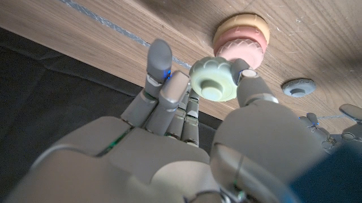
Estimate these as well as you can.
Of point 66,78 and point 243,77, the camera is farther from point 66,78.
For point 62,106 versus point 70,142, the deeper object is point 62,106.
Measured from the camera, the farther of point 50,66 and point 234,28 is point 50,66.
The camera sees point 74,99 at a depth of 413 mm.
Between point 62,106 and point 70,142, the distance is 471 mm.
